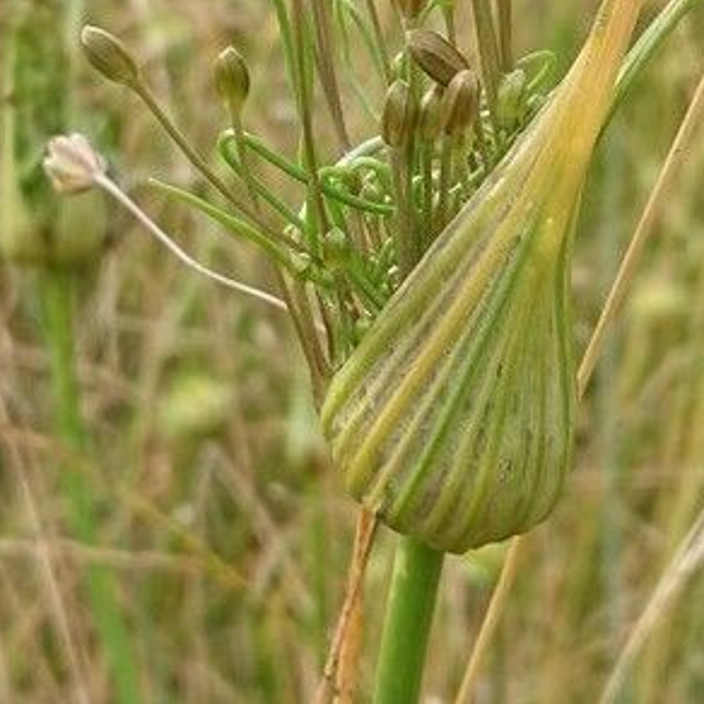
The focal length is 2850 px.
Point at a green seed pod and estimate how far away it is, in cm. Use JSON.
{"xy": [476, 350], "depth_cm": 15.1}
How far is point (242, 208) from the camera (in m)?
0.156
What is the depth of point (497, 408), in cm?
15.2
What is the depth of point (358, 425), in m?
0.153
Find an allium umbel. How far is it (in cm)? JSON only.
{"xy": [427, 174], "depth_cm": 15.1}
